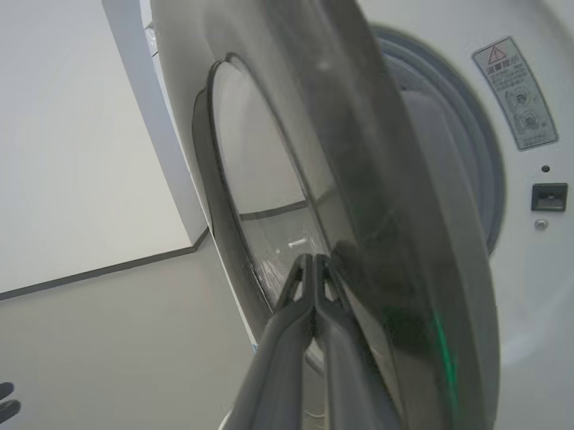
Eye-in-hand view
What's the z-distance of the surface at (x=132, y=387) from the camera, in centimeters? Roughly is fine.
72 centimeters
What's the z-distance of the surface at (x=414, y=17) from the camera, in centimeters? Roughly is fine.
19 centimeters
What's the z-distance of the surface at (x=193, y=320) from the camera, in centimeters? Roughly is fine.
92 centimeters
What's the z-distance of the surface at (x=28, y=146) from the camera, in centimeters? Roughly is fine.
129 centimeters
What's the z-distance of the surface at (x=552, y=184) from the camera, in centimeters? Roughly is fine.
17 centimeters
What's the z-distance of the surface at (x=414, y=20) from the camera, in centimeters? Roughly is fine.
19 centimeters
